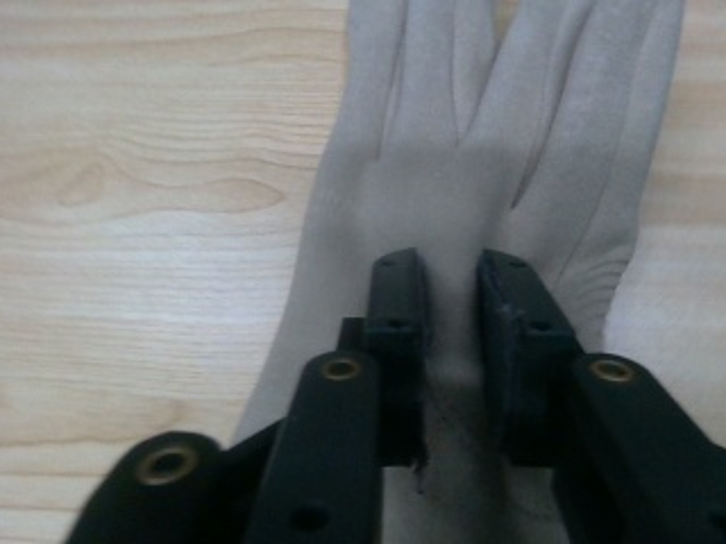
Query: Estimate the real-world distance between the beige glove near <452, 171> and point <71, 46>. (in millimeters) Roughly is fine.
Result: 138 millimetres
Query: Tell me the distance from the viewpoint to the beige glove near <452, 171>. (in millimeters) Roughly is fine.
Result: 122 millimetres
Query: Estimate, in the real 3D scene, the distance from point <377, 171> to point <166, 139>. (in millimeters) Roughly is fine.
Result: 66 millimetres
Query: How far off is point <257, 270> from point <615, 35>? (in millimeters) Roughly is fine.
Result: 116 millimetres
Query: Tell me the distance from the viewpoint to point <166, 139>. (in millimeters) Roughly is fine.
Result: 149 millimetres
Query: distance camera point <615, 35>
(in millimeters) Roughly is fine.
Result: 130 millimetres
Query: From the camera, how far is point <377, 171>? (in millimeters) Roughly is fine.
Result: 129 millimetres
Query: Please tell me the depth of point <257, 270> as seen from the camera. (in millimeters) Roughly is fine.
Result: 127 millimetres
